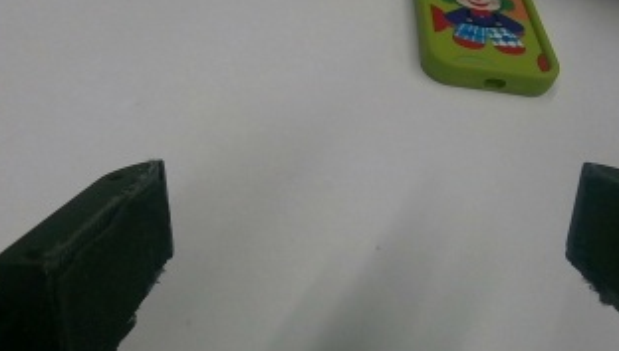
The spot at pixel column 375, row 22 or the spot at pixel column 391, row 250, farther from camera?
Answer:
spot at pixel column 375, row 22
How far away from the viewer does the spot at pixel column 223, row 242 sit? Use centimeters. Number only.
Answer:
16.7
Straight-line distance, the spot at pixel column 379, row 229 to the spot at pixel column 223, row 242? Use centimeters. Number only.
Answer:
6.2
At what distance from the camera does the spot at pixel column 98, row 294 appear? Use centimeters. Number only.
Answer:
6.9
Compare the depth of the spot at pixel column 80, row 284 and the spot at pixel column 576, row 129. Which is farther?
Answer:
spot at pixel column 576, row 129
Find the depth of the spot at pixel column 379, row 229. Use centimeters. Number only.
Answer:
17.6
Measure the spot at pixel column 375, row 22 to the spot at pixel column 576, row 129, straight line. Use centimeters. Number only.
Answer:
12.6
